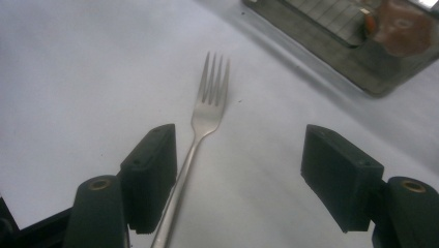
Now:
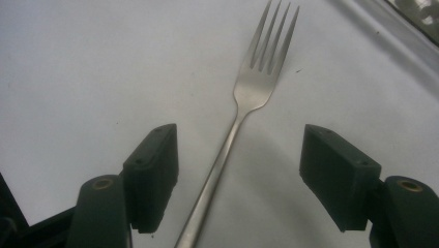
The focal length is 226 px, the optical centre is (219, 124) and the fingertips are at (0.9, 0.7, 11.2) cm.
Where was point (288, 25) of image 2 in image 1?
[223, 71]
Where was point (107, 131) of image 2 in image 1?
[93, 162]
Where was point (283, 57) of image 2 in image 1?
[225, 93]
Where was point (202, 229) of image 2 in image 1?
[171, 236]
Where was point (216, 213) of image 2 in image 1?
[182, 222]
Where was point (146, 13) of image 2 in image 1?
[122, 66]
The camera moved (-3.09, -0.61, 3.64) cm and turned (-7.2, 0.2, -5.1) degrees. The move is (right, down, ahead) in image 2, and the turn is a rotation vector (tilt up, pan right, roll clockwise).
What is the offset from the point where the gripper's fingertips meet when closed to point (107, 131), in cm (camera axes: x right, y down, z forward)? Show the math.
Same point in image 1: (93, 162)
Lens distortion: small
With the camera's turn undone = (93, 162) rotated by (7.2, -0.2, 5.1) degrees = (92, 122)
Disparity in x = 92 - 107 = -15 px
Pixels from centre = 92 - 219 = -127 px
Depth = (focal length × move right - pixels from centre × move ahead) / disparity = (226 × (-3.09) - (-127) × 3.64) / (-15) = (-698.34 - (-462.28)) / (-15) = -236.06 / (-15) = 15.7 cm
Right of the camera = (x - centre x) × depth / focal length = (107 - 219) × 15.7 / 226 = -7.8 cm
Down from the camera = (y - centre y) × depth / focal length = (131 - 124) × 15.7 / 226 = 0.5 cm
Offset = (right, down, depth) - fingertips = (-7.8, 0.5, 15.7) - (0.9, 0.7, 11.2) = (-8.7, -0.2, 4.5) cm
Between the fingers? no
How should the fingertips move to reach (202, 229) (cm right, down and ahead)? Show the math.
Same point in image 1: (171, 236)
Lens distortion: small
With the camera's turn undone = (171, 236) rotated by (7.2, -0.2, 5.1) degrees = (165, 198)
Disparity in x = 165 - 202 = -37 px
Pixels from centre = 165 - 219 = -54 px
Depth = (focal length × move right - pixels from centre × move ahead) / disparity = (226 × (-3.09) - (-54) × 3.64) / (-37) = (-698.34 - (-196.56)) / (-37) = -501.78 / (-37) = 13.6 cm
Right of the camera = (x - centre x) × depth / focal length = (202 - 219) × 13.6 / 226 = -1.0 cm
Down from the camera = (y - centre y) × depth / focal length = (229 - 124) × 13.6 / 226 = 6.3 cm
Offset = (right, down, depth) - fingertips = (-1.0, 6.3, 13.6) - (0.9, 0.7, 11.2) = (-1.9, 5.6, 2.4) cm
Between the fingers? no
